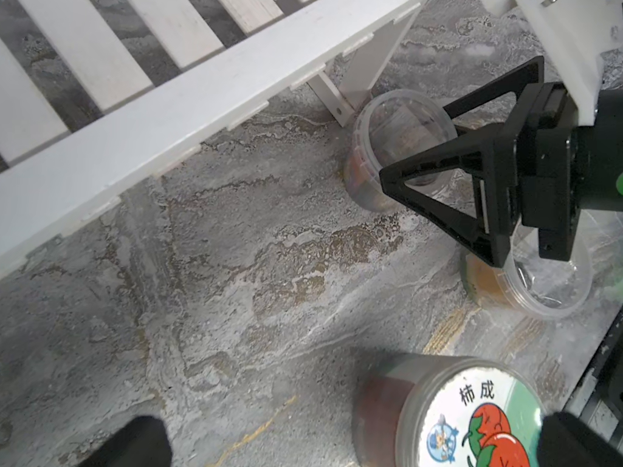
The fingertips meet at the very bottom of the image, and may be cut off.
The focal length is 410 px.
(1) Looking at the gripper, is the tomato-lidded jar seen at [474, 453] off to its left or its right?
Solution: Right
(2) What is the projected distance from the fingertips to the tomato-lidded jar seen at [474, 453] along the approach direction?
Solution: Approximately 0.062 m
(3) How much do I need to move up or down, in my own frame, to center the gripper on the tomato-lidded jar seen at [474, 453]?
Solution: Down 0.098 m
